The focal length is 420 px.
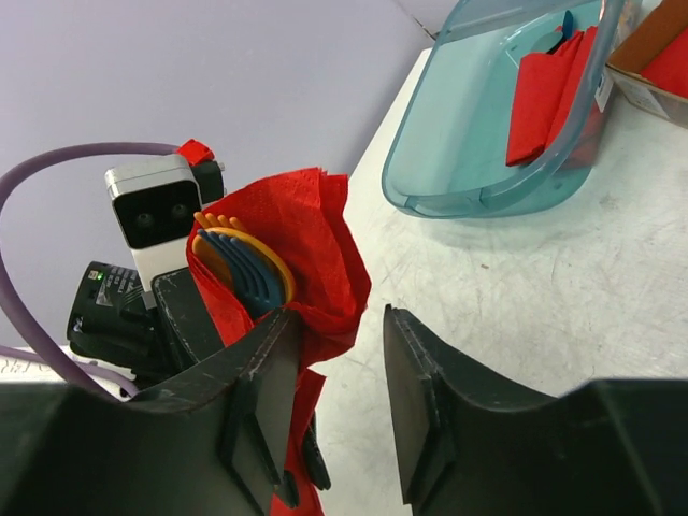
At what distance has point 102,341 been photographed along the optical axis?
278mm

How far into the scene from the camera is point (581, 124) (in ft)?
1.130

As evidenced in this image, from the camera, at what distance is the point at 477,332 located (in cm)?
42.3

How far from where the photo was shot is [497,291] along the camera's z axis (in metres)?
0.427

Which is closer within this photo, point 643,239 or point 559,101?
point 643,239

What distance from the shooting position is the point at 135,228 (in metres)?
0.220

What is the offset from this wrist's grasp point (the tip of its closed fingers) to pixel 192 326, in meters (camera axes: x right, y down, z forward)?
(-0.069, 0.015, 0.056)

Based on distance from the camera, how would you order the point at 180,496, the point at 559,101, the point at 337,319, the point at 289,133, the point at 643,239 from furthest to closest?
the point at 289,133 → the point at 559,101 → the point at 643,239 → the point at 337,319 → the point at 180,496

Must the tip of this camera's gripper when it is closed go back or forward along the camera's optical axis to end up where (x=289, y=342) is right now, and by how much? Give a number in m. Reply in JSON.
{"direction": "back", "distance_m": 0.026}

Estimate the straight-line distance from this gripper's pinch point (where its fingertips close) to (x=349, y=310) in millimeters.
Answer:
16

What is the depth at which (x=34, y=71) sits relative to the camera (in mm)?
574

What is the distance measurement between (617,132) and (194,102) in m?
0.584

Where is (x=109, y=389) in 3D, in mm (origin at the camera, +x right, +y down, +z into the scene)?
(-174, 99, 313)

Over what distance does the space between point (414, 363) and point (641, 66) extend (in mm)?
435

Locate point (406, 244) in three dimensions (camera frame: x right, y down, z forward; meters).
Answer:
(0.088, -0.016, 0.575)

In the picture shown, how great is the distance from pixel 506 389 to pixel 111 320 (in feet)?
0.883

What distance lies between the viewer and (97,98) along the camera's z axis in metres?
0.613

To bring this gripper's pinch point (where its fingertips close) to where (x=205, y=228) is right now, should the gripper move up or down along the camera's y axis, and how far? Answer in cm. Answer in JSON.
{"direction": "up", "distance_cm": 2.9}

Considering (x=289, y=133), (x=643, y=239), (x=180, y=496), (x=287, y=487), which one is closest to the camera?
(x=180, y=496)

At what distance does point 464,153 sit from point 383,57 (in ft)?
1.122

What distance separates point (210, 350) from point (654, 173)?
1.256ft

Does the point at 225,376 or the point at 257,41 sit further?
the point at 257,41

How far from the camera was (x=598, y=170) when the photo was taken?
15.72 inches

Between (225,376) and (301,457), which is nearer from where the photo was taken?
(225,376)

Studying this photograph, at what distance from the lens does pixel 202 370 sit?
0.086m

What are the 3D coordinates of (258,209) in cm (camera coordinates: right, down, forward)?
(-2.7, -1.6, 14.0)

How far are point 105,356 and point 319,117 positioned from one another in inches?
23.32
